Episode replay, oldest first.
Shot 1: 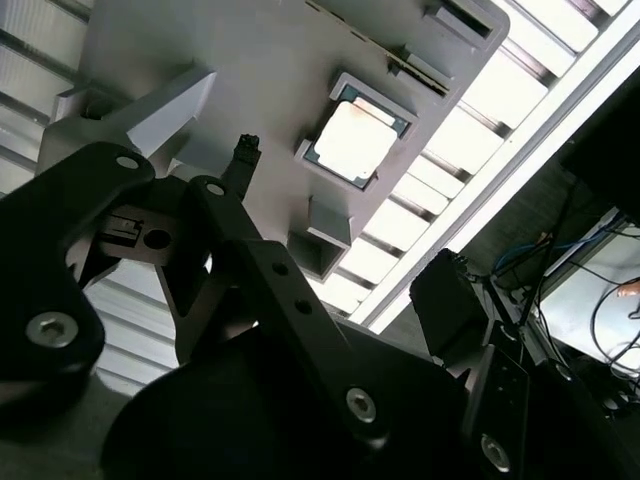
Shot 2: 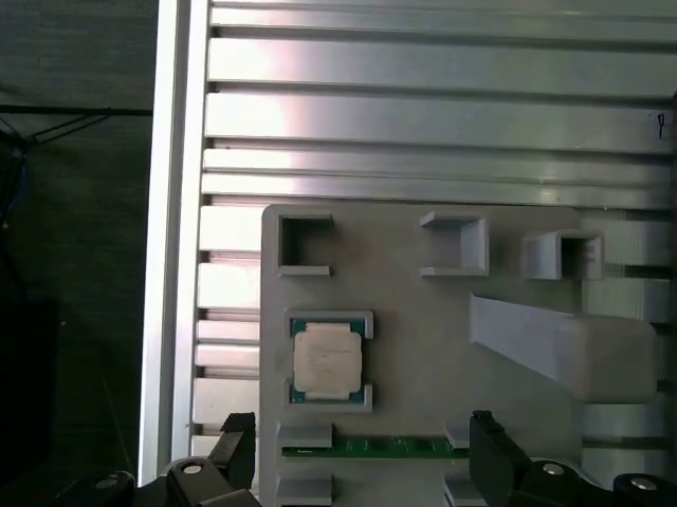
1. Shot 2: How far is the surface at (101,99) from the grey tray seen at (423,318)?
~124.9 centimeters
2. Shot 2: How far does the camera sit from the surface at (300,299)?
~28.3 centimeters
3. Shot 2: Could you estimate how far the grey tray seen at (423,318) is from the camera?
~28.3 centimeters
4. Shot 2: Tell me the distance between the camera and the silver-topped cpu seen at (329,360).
~26.7 centimeters
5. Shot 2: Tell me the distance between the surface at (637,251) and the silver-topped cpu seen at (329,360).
~22.7 centimeters
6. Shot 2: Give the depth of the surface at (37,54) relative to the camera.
~118.6 centimeters
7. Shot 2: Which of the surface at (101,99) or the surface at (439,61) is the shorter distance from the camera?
The surface at (439,61)
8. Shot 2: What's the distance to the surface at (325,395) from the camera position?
~27.0 centimeters
